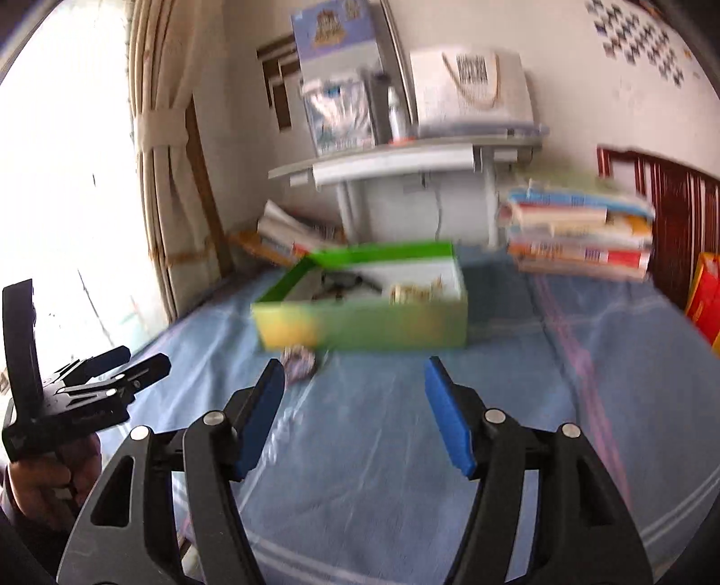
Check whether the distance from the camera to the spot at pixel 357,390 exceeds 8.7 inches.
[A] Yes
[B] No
A

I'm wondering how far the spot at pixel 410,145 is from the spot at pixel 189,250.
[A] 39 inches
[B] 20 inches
B

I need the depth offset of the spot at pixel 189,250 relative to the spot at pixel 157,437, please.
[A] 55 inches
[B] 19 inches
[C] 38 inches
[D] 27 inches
B

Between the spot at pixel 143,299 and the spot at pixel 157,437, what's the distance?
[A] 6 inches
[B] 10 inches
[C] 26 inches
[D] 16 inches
C

